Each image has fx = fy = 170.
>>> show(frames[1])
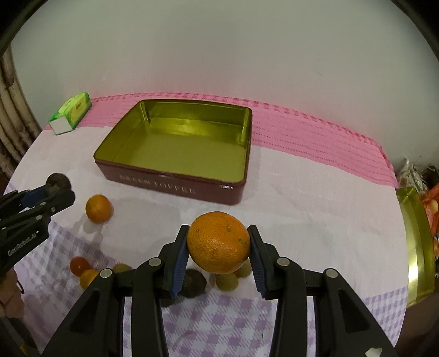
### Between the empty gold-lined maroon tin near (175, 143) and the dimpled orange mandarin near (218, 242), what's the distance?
9.4in

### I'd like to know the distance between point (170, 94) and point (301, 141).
13.3in

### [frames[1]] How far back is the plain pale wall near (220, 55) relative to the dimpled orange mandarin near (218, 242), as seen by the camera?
8.0in

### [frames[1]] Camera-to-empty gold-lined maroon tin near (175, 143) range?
11.3in

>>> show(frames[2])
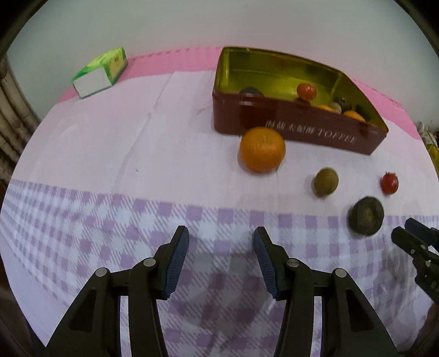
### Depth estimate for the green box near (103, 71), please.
8.4in

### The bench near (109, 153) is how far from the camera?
6.4in

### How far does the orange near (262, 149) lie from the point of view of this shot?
5.1in

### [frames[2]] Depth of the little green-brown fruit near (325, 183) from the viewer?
5.0in

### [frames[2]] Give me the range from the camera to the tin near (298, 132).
6.1in

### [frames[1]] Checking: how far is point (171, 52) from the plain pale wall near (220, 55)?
4.7in

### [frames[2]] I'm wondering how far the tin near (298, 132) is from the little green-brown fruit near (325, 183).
2.4in

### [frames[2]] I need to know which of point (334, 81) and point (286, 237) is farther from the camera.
point (334, 81)

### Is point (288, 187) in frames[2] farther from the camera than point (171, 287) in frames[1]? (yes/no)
yes

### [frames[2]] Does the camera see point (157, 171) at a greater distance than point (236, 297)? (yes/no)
yes

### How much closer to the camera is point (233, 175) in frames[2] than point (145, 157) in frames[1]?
4.6in

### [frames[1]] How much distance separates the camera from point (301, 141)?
11.9in

